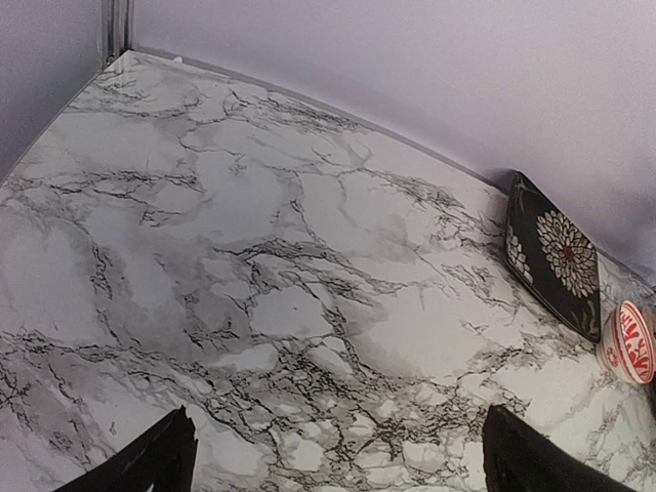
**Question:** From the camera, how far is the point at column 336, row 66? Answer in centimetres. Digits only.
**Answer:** 35.9

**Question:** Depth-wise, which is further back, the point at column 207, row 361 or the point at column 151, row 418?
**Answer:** point at column 207, row 361

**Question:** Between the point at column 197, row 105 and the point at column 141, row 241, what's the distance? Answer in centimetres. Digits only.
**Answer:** 16.2

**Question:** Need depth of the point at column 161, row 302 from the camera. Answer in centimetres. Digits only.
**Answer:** 20.7

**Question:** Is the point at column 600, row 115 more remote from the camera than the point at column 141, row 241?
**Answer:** Yes.

